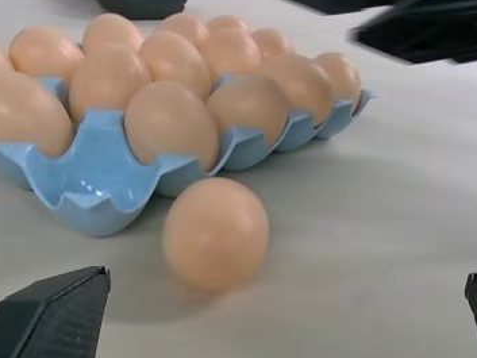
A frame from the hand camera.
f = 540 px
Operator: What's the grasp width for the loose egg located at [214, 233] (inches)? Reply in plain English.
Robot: The breadth of the loose egg located at [214, 233] is about 1.6 in.
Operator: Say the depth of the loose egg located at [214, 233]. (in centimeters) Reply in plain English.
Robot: From the viewpoint of this photo, the loose egg located at [214, 233] is 18.7 cm away.
